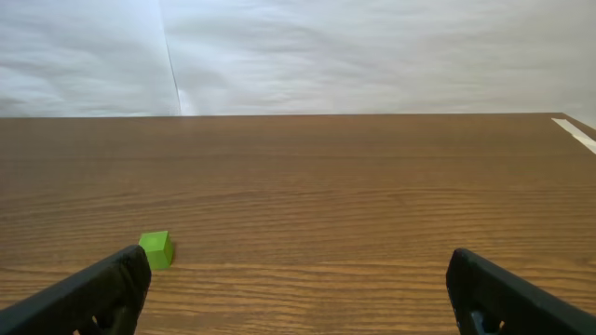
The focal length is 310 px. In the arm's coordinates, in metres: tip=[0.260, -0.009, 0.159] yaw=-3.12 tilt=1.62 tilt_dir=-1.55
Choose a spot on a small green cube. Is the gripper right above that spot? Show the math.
Small green cube: at (155, 243)
Going straight down, the gripper lands: below the image
Offset right in the image ≈ -0.151 m
Offset up in the image ≈ 0.138 m
Image right, in the arm's axes = (cos(yaw), sin(yaw)) = (cos(-3.12), sin(-3.12)) = (-1.000, -0.022)
Image up, in the arm's axes = (-sin(yaw), cos(yaw)) = (0.022, -1.000)
Move = offset right × image right + offset up × image up = -0.151 × (-1.000, -0.022) + 0.138 × (0.022, -1.000) = (0.154, -0.135) m
New position = tip + move = (0.260, -0.009) + (0.154, -0.135) = (0.414, -0.144) m
Distance to move = √(0.154² + (-0.135)²) = 0.205 m
Lined up (within 0.02 m)? 0.205 ≥ 0.02, so no
